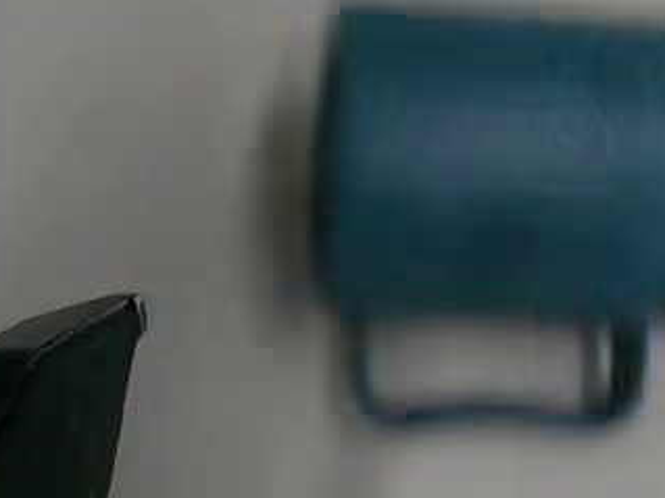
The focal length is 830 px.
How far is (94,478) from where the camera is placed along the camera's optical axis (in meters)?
0.086

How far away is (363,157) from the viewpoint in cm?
16.6

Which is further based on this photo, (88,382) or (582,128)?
(582,128)

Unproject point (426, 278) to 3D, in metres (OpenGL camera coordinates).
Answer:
(0.020, -0.006, -0.173)

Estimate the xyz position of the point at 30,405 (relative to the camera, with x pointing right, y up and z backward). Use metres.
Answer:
(-0.026, -0.013, -0.072)

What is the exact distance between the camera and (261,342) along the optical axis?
21.2 cm

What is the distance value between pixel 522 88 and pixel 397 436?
91mm

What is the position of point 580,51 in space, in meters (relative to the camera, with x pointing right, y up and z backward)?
(0.053, 0.043, -0.173)

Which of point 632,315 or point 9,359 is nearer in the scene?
point 9,359

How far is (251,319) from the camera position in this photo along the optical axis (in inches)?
8.41

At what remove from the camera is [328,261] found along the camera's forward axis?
17.9 cm

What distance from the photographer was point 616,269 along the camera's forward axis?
0.169 meters

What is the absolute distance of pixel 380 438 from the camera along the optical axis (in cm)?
20.4

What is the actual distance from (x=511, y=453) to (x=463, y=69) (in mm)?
96

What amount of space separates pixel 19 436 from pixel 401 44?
125mm

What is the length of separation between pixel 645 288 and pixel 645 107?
39 millimetres

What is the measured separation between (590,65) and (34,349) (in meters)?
0.134

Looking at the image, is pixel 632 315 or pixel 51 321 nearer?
pixel 51 321

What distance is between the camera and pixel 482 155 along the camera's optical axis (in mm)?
167

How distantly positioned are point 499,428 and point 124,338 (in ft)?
0.421

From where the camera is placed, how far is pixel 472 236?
0.168 m
